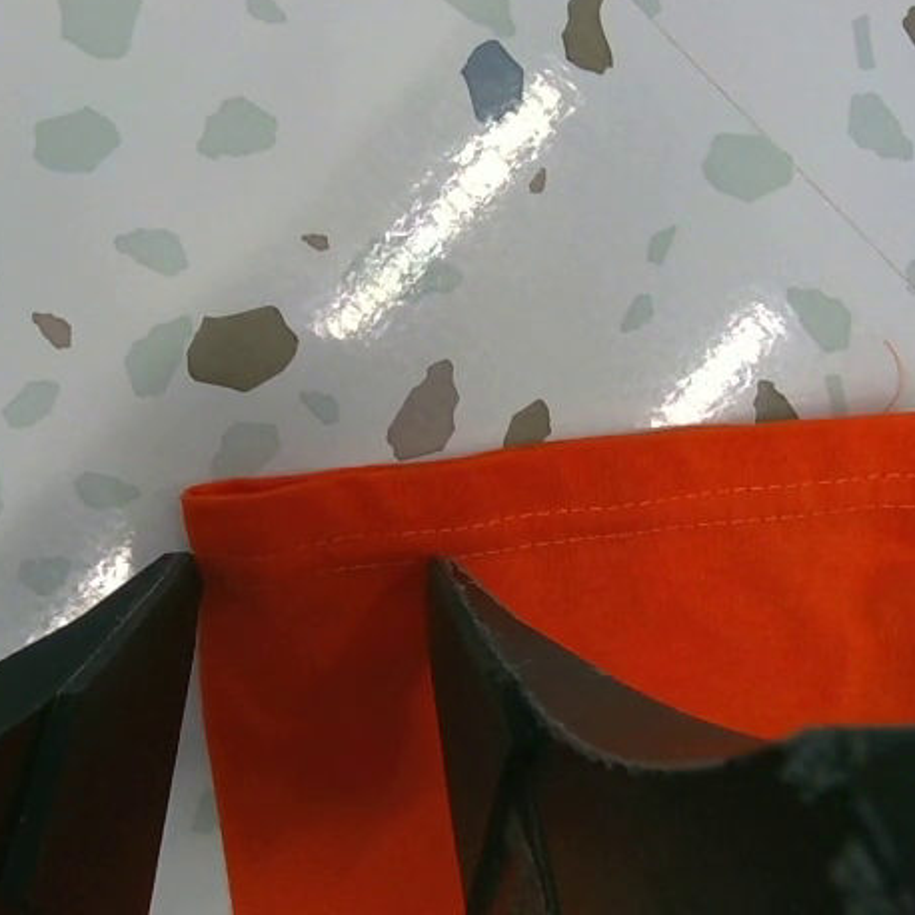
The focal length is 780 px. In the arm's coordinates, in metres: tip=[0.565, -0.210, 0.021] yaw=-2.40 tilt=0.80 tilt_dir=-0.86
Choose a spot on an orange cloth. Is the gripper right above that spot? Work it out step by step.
Orange cloth: at (772, 576)
Spot straight below the gripper: (309, 570)
Gap right in the picture: about 0.090 m
Gap up in the picture: about -0.001 m
Picture right, in the arm's axes = (cos(yaw), sin(yaw)) = (cos(-2.40), sin(-2.40)) = (-0.737, -0.675)
Picture up, in the arm's axes = (-sin(yaw), cos(yaw)) = (0.675, -0.737)
Move = gap right * picture right + gap up * picture up = 0.090 * (-0.737, -0.675) + (-0.001) * (0.675, -0.737) = (-0.067, -0.060) m
Goal = tip + move = (0.565, -0.210) + (-0.067, -0.060) = (0.498, -0.270) m
Length of the move = sqrt((-0.067)^2 + (-0.060)^2) = 0.090 m
Lined up (within 0.02 m)? 0.090 >= 0.02, so no
